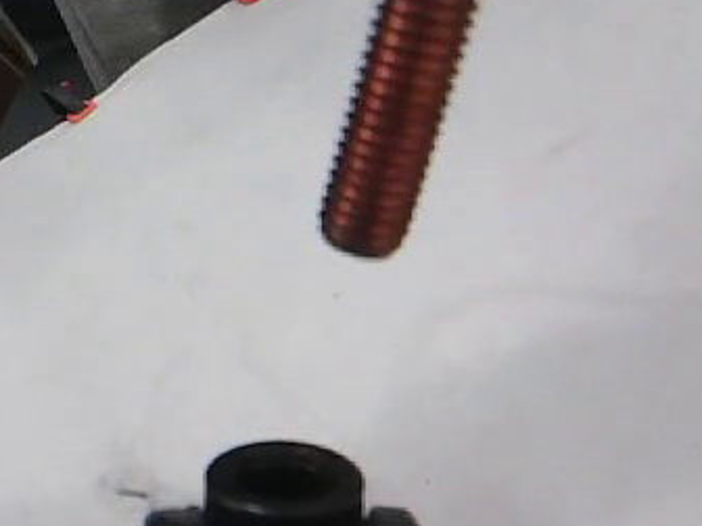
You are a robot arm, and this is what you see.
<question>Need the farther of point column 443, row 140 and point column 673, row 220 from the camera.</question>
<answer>Point column 443, row 140.</answer>
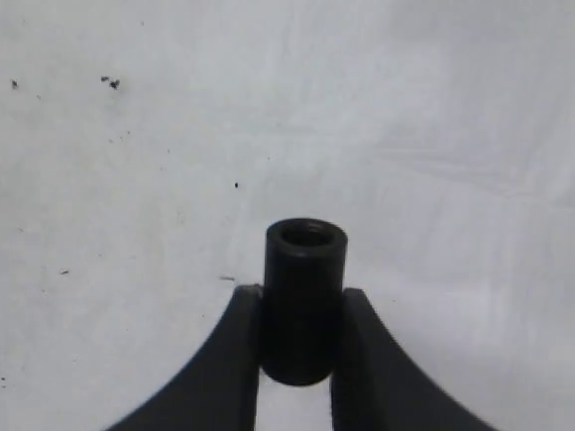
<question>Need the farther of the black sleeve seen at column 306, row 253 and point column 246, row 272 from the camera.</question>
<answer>Point column 246, row 272.</answer>
